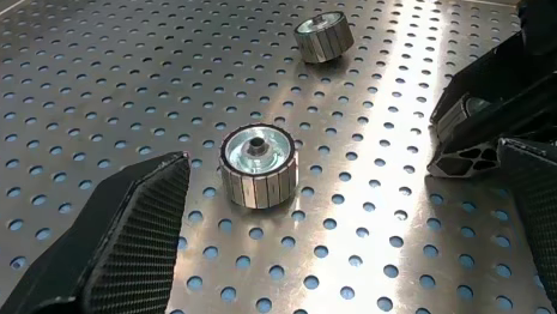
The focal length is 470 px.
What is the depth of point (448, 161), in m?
0.221
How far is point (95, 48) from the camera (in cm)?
31.5
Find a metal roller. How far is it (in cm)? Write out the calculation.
Pixel: (259, 158)
Edge pixels: (258, 124), (258, 207)
Apparent size = 207 - 124 = 83 px
True size: about 3.8 cm
Distance from the camera = focal length * true size / apparent size = 470 * 3.8 / 83 = 21.5 cm
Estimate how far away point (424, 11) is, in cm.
35.9
